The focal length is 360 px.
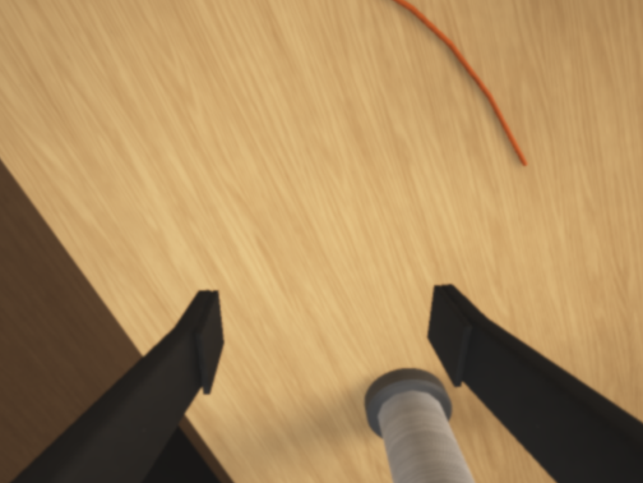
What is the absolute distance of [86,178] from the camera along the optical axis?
0.977ft

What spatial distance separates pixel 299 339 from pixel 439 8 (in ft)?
1.02

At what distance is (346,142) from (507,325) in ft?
0.80

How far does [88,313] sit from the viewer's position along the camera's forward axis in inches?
45.39

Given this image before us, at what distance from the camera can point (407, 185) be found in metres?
0.31

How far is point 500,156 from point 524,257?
0.10 m

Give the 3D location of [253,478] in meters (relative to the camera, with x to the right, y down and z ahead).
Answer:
(-0.085, 0.290, 0.443)

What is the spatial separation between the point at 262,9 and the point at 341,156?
123mm

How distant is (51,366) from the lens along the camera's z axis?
4.020ft

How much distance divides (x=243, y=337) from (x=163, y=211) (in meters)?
0.15

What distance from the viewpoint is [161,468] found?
1185mm

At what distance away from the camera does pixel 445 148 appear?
0.995 ft

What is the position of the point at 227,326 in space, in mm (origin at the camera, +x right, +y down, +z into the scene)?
(-95, 86, 359)

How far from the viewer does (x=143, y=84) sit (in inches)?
10.75

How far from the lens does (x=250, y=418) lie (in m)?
0.41

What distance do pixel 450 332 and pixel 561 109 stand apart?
0.901 ft

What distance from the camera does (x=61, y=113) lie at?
10.92 inches

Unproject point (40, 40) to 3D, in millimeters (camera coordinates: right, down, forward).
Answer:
(-213, -152, 258)
